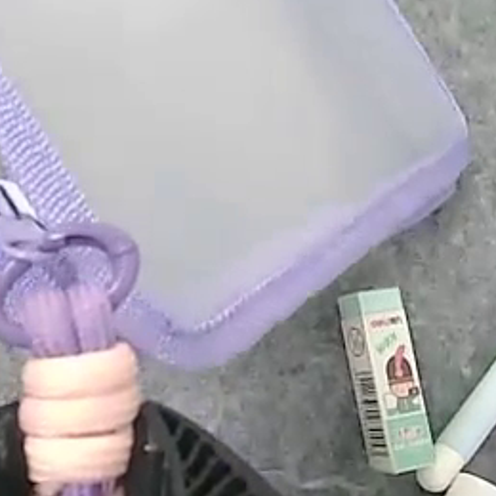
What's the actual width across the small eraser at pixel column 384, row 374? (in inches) 0.8 inches
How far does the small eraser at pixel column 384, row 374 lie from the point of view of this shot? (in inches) 11.1 inches
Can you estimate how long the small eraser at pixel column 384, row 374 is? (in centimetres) 6.0 centimetres
